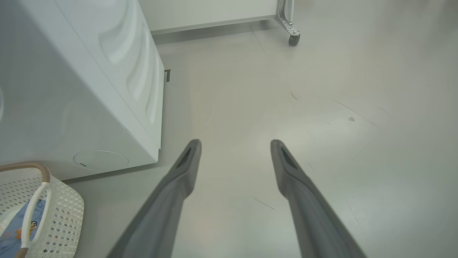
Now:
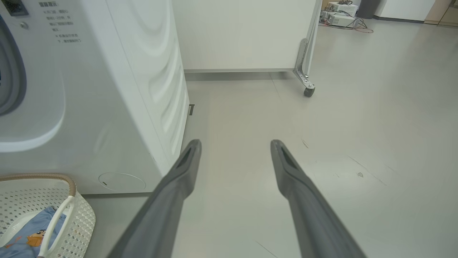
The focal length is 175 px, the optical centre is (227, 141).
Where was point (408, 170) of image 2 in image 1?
[400, 110]
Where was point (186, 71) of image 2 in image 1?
[154, 32]
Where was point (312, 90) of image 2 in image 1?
[298, 37]
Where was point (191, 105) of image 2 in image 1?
[167, 71]
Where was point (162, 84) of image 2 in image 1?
[121, 42]
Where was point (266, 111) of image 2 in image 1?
[249, 67]
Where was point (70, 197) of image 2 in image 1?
[44, 183]
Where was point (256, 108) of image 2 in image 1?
[239, 64]
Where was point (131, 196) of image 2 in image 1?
[117, 174]
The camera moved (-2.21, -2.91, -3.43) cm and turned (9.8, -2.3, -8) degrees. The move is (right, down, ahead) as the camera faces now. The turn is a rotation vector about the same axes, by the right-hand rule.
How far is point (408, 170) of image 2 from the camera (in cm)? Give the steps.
Match in image 1: (400, 110)
Lens distortion: too large to triangulate
Depth by eye ≈ 58.3 cm
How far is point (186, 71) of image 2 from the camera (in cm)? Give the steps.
Match in image 1: (154, 32)
Lens distortion: small
Without the rotation = (154, 32) rotated by (-9.8, 2.3, 8) degrees = (180, 63)
Shift in y = 63 - 71 = -8 px, too small to triangulate
Depth by eye ≈ 98.0 cm
